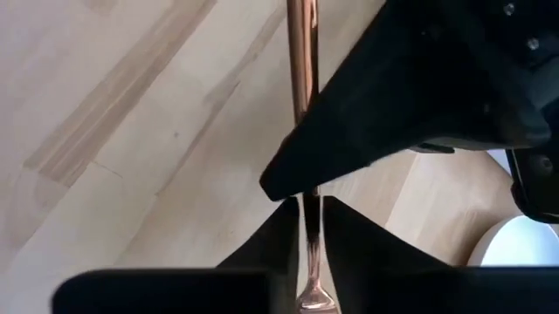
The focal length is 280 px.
What distance separates the spot at pixel (77, 223) from the camera in m? 0.168
is the spot at pixel (270, 99) nearer to camera compared to the handle @ (303, 52)
Return a boolean. false
How far from the handle @ (303, 52) is the spot at pixel (155, 272) in m? 0.073
How far does the spot at pixel (517, 180) lie from the point of view of this shot in m? 0.131
